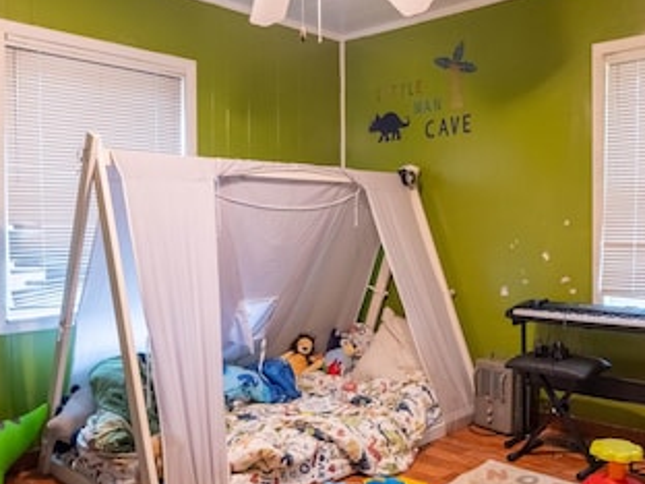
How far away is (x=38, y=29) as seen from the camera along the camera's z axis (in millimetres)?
3406

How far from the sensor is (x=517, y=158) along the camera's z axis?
388cm

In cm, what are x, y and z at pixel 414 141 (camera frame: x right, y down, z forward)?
(64, -69, 443)

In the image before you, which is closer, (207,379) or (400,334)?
(207,379)

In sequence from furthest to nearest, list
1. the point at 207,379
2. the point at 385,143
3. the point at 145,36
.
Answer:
1. the point at 385,143
2. the point at 145,36
3. the point at 207,379

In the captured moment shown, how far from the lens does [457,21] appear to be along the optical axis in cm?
415

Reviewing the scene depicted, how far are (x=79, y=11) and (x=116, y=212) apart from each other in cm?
137

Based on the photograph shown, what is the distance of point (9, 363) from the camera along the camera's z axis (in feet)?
11.2

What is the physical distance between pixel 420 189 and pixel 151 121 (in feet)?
5.81

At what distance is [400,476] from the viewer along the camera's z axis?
3.11 m

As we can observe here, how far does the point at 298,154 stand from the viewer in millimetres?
4584

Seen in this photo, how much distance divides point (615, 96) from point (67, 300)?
3.01 meters

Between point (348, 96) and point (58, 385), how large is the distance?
2773 millimetres

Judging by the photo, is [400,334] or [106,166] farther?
[400,334]

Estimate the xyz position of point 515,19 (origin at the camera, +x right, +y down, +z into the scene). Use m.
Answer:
(1.18, -1.34, 3.85)

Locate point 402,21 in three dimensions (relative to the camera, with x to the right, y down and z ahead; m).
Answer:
(0.56, -1.51, 4.44)

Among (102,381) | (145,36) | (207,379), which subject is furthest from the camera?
(145,36)

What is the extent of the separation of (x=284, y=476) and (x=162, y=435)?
64cm

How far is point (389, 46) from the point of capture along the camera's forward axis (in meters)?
4.55

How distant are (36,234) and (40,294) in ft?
1.02

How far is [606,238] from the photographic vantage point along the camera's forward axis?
11.5ft

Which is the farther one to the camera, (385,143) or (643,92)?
(385,143)

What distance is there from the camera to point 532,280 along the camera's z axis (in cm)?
384
